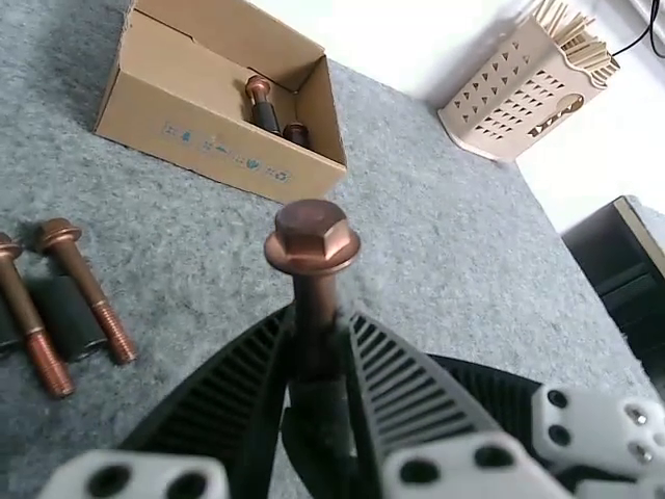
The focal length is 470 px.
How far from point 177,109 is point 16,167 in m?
0.084

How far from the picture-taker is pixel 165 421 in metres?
0.089

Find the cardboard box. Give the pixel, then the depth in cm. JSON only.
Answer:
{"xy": [157, 113], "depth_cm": 26.2}

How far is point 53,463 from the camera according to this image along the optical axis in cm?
17.4

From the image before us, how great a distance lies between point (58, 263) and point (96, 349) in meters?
0.046

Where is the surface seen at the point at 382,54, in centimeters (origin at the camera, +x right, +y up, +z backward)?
(5.8, 22.3, -54.1)

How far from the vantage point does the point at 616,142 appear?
87.4 centimetres

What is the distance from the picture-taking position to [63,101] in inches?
10.63

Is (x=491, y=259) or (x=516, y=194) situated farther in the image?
(x=516, y=194)

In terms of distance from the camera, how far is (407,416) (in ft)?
0.278

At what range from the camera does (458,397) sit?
0.086 meters

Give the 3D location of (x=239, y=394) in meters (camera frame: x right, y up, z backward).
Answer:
(-0.019, -0.030, -0.097)

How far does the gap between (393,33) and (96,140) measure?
368 mm

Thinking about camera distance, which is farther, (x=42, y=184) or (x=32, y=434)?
(x=42, y=184)

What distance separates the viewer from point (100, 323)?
0.206 metres

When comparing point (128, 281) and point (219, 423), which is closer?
point (219, 423)

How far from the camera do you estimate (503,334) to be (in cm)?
41.7

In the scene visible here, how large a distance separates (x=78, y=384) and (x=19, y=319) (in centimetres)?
3.5
